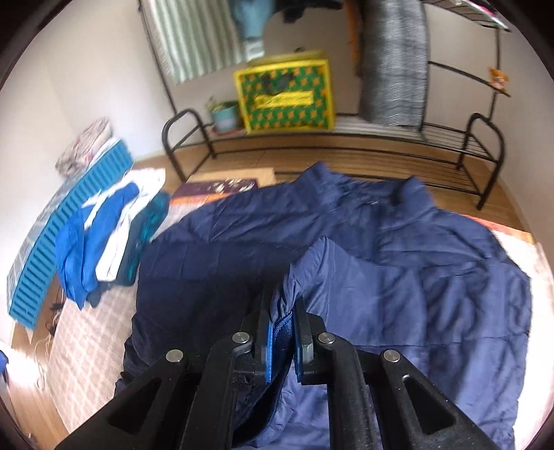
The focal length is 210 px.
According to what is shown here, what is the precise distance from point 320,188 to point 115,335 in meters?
0.413

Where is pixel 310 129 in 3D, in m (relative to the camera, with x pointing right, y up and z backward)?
(0.116, 0.390, -0.697)

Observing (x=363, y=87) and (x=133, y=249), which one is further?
(x=363, y=87)

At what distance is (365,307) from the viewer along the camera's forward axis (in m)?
0.200

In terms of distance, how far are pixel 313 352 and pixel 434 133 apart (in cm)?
98.1

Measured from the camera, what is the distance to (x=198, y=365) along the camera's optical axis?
0.208 ft

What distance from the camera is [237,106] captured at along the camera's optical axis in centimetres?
75.9

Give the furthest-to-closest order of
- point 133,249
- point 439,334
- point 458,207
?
point 458,207 > point 133,249 > point 439,334

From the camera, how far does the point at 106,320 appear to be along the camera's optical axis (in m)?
0.266

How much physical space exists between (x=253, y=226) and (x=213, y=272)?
87mm

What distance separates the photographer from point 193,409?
0.132 ft

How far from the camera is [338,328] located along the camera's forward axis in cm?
18.4

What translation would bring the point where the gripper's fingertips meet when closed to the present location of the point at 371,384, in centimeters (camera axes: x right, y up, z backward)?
(3.4, -1.8, 6.9)

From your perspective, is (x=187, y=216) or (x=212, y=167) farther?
(x=212, y=167)

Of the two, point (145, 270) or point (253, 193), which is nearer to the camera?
point (145, 270)

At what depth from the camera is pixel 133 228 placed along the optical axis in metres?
0.328

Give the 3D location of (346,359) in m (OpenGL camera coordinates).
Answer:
(0.023, -0.043, -0.063)

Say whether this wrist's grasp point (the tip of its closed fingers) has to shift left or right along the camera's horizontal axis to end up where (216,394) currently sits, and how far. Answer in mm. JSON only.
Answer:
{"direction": "left", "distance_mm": 19}

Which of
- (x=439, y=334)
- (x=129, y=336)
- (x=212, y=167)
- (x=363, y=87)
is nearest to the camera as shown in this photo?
(x=439, y=334)

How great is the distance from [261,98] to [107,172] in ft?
5.318

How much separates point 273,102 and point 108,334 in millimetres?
805

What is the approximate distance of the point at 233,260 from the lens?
10.82 inches

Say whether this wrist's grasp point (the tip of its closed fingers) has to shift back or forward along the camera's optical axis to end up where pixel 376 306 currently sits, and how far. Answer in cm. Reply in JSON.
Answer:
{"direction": "forward", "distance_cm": 7.3}

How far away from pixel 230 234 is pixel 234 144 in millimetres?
1042

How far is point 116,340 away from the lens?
23.9 centimetres

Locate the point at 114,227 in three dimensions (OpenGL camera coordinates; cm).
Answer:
(-27.5, 1.6, -27.7)

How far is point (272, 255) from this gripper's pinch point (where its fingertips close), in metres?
0.140
